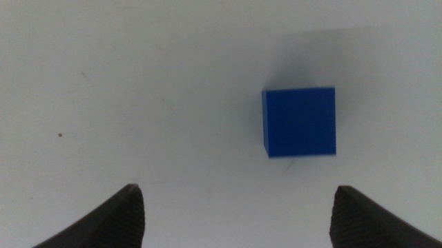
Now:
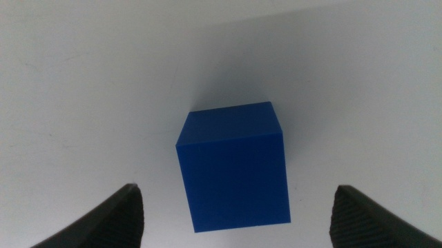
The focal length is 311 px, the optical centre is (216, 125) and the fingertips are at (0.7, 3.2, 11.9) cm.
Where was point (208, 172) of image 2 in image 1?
[283, 113]
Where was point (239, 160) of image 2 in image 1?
[304, 106]
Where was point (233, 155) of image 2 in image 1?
[301, 102]
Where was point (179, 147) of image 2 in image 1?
[267, 93]
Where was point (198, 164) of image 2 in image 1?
[278, 106]
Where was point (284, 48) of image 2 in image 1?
[329, 53]
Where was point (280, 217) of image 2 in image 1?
[328, 150]
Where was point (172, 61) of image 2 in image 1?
[254, 55]
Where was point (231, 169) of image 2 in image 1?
[299, 112]
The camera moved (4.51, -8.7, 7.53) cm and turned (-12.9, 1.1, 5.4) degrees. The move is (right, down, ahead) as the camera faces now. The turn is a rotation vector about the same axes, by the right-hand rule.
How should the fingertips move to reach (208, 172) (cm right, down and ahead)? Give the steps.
Match in image 1: (283, 113)
Lens distortion: small
With the camera's turn undone = (283, 113) rotated by (12.9, -1.1, -5.4) degrees = (274, 35)
Parallax in y = 35 - 172 = -137 px
Pixels from centre = 35 - 125 = -90 px
Depth = (focal length · move down - pixels from centre · move ahead) / parallax = (311 · (-8.7) - (-90) · 7.53) / (-137) = (-2705.7 - (-677.7)) / (-137) = -2028 / (-137) = 14.8 cm
Right of the camera = (x - centre x) · depth / focal length = (208 - 216) · 14.8 / 311 = -0.4 cm
Down from the camera = (y - centre y) · depth / focal length = (172 - 125) · 14.8 / 311 = 2.2 cm
From the fingertips = (right, down, depth) - fingertips = (-0.4, 2.2, 14.8) - (0.7, 3.2, 11.9) = (-1.1, -1.0, 2.9) cm
Between the fingers? no
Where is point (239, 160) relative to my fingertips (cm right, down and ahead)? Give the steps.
Match in image 1: (304, 106)
Lens distortion: small
With the camera's turn undone = (304, 106) rotated by (12.9, -1.1, -5.4) degrees = (296, 25)
Parallax in y = 25 - 160 = -135 px
Pixels from centre = 25 - 125 = -100 px
Depth = (focal length · move down - pixels from centre · move ahead) / parallax = (311 · (-8.7) - (-100) · 7.53) / (-135) = (-2705.7 - (-753)) / (-135) = -1952.7 / (-135) = 14.5 cm
Right of the camera = (x - centre x) · depth / focal length = (239 - 216) · 14.5 / 311 = 1.1 cm
Down from the camera = (y - centre y) · depth / focal length = (160 - 125) · 14.5 / 311 = 1.6 cm
From the fingertips = (right, down, depth) - fingertips = (1.1, 1.6, 14.5) - (0.7, 3.2, 11.9) = (0.4, -1.6, 2.6) cm
Between the fingers? no
